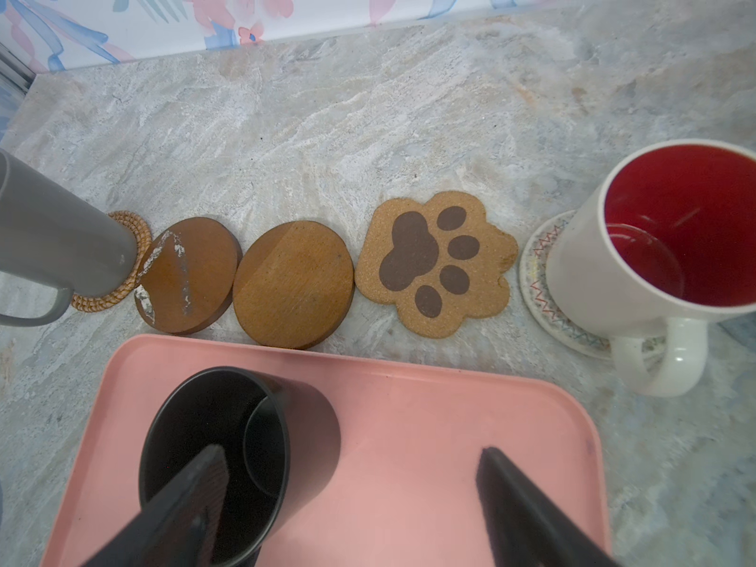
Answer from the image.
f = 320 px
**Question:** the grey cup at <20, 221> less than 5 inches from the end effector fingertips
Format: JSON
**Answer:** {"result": false}

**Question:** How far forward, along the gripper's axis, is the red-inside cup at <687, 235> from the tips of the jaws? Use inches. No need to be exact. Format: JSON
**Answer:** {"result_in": 5}

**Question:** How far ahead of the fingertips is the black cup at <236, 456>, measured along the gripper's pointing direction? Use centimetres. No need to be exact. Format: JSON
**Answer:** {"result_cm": 9}

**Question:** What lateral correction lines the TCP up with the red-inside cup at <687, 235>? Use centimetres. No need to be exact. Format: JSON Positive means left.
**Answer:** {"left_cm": -21}

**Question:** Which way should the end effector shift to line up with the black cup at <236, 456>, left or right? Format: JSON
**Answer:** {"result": "left"}

